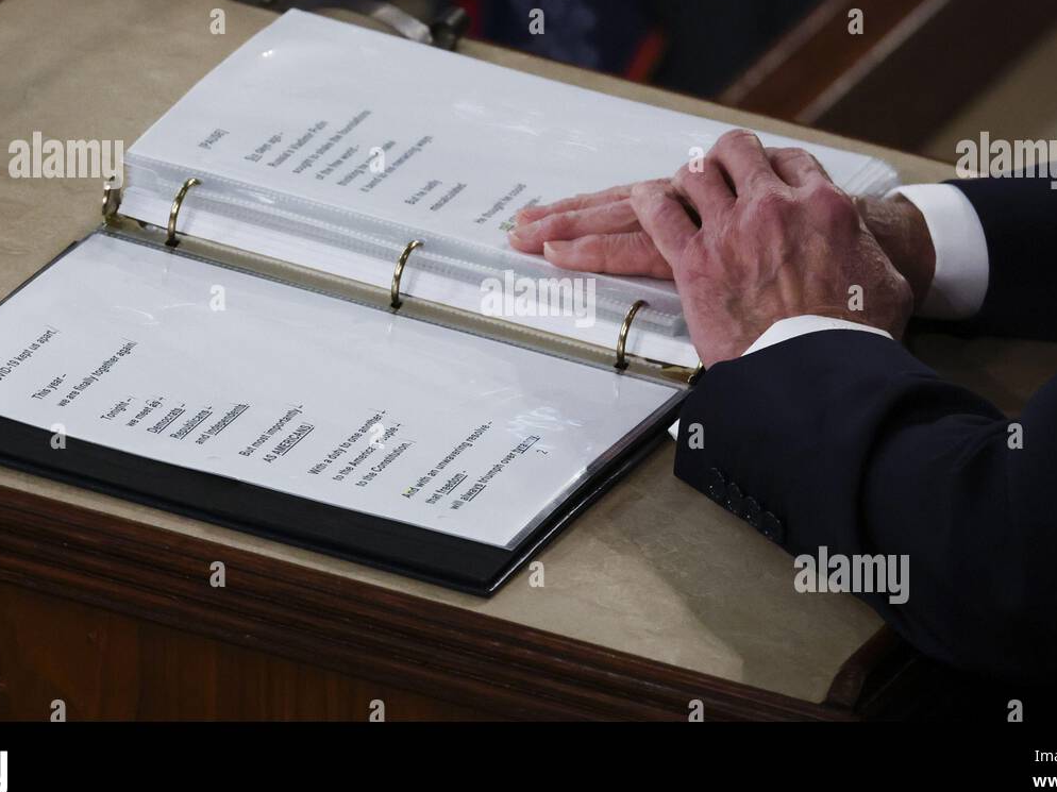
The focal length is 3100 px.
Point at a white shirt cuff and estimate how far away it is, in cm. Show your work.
Position in the image: (795, 330)
Opposite edges: (668, 430), (887, 330)
Apparent size = √((887 − 668)² + (430 − 330)²) = 241 px
Actual size ≈ 10.0 cm
Depth = focal length × actual size ÷ apparent size = 3100 × 10.0 ÷ 241 = 128.6 cm
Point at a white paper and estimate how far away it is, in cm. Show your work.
Position in the image: (415, 166)
Opposite edges: (150, 133), (885, 188)
Apparent size = √((885 − 150)² + (188 − 133)²) = 737 px
Actual size ≈ 33.3 cm
Depth = focal length × actual size ÷ apparent size = 3100 × 33.3 ÷ 737 = 140.1 cm
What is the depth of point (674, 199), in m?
1.35
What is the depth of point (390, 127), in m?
1.42
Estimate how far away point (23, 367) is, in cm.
125.6
